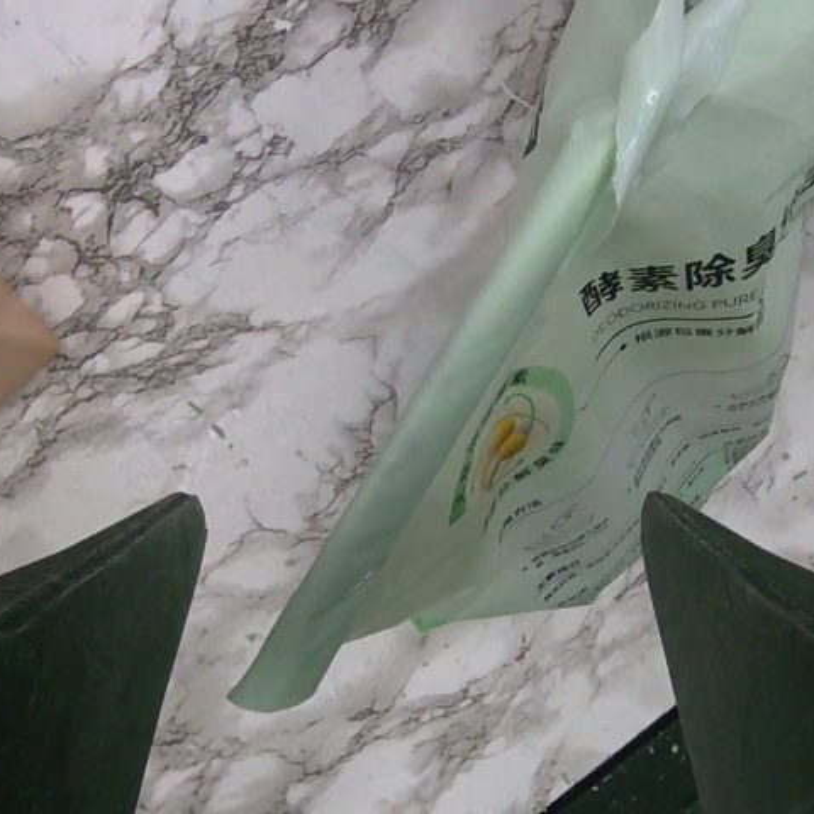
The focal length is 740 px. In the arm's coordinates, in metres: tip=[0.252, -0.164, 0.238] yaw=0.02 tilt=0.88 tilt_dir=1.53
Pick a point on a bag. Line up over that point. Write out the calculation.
Bag: at (590, 406)
Where the gripper would land: (420, 508)
Gap right in the picture ≈ 0.047 m
Gap up in the picture ≈ 0.021 m
Picture right, in the arm's axes = (cos(yaw), sin(yaw)) = (cos(0.02), sin(0.02)) = (1.000, 0.020)
Picture up, in the arm's axes = (-sin(yaw), cos(yaw)) = (-0.020, 1.000)
Move = gap right × picture right + gap up × picture up = 0.047 × (1.000, 0.020) + 0.021 × (-0.020, 1.000) = (0.047, 0.022) m
Goal = tip + move = (0.252, -0.164) + (0.047, 0.022) = (0.299, -0.142) m
Distance to move = √(0.047² + 0.022²) = 0.052 m
Lined up already (within 0.02 m)? 0.052 ≥ 0.02, so no
